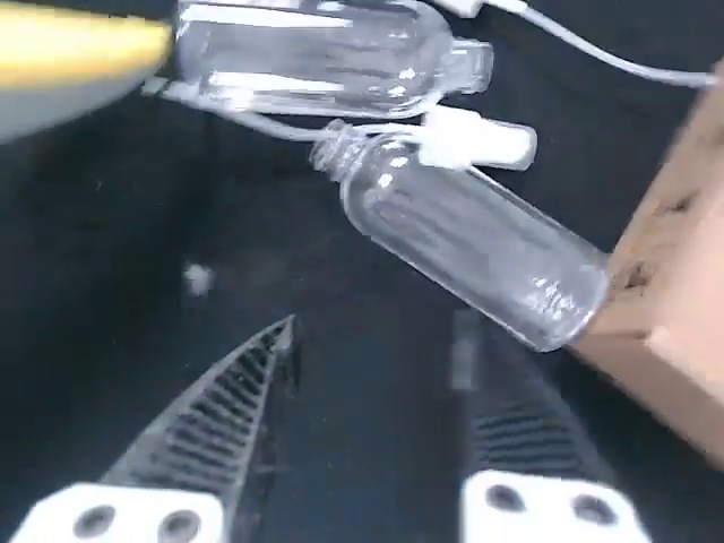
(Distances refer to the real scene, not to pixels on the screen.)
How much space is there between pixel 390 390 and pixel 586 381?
80 mm

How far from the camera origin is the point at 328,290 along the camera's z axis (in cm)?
19.7

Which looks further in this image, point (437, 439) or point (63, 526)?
point (437, 439)

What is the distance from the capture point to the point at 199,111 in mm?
206

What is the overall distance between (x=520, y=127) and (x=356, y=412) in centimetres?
13.4

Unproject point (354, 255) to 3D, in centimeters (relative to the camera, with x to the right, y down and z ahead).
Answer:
(0.0, -0.4, 20.0)

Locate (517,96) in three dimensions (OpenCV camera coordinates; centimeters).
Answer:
(6.9, -7.2, 21.9)

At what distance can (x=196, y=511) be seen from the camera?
7.5cm

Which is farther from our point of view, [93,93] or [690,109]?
[690,109]

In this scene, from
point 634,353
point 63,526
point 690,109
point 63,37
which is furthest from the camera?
point 690,109

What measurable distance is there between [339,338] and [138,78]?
109 millimetres

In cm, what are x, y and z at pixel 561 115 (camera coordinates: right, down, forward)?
(8.7, -6.4, 21.8)

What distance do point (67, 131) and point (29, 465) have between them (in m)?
0.125

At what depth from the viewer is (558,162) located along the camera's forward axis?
21.4 centimetres

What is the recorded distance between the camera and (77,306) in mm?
192

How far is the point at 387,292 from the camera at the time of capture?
199 mm

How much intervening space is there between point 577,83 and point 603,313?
0.102 m

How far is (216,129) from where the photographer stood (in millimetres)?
205

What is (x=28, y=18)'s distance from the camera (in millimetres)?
121

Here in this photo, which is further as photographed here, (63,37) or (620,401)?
(620,401)

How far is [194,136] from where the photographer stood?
20.4 cm

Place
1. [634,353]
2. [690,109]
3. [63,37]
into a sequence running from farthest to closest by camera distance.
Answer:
1. [690,109]
2. [634,353]
3. [63,37]
